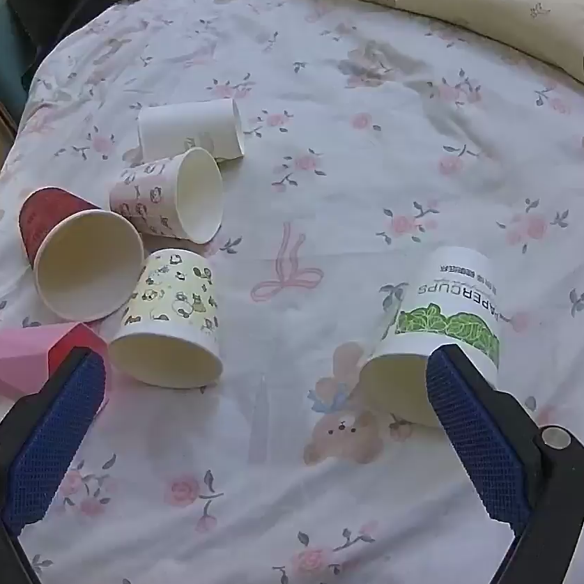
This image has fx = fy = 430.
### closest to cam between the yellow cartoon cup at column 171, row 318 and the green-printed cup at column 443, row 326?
green-printed cup

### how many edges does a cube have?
a cube has 12 edges.

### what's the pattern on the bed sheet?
pink flowers, bows and a bear

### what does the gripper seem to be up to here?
picking up or gathering scattered items

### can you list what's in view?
paper cups, a pink object, patterned fabric, gripper fingers

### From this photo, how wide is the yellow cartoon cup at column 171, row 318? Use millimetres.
58

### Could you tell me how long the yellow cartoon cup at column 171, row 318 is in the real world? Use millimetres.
89

